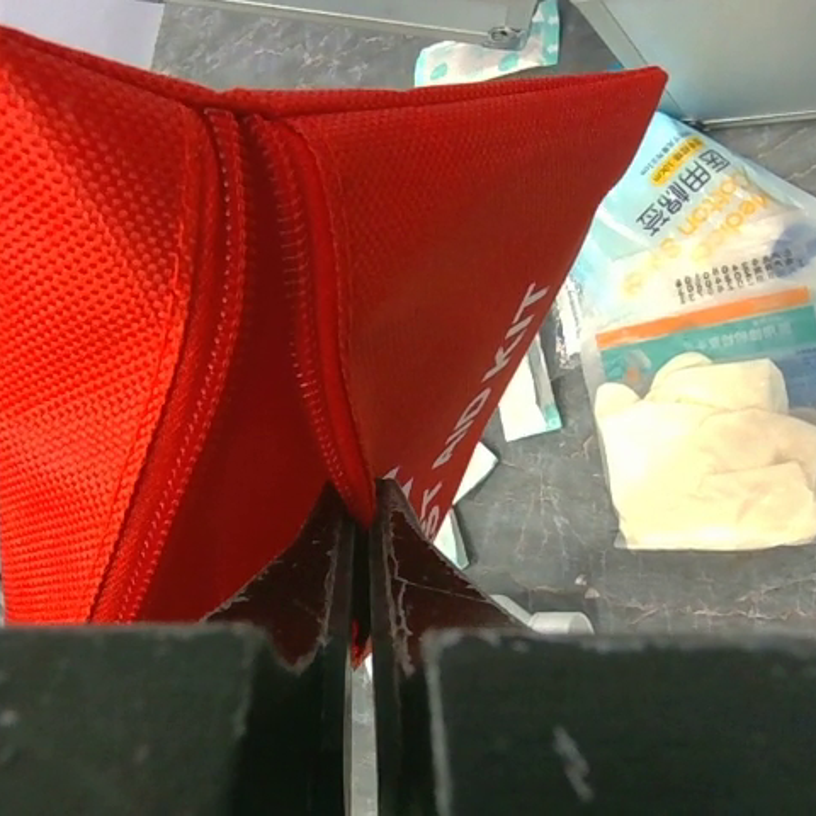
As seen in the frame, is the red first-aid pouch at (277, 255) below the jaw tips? No.
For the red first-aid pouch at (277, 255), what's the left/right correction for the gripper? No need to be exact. Left: 1 cm.
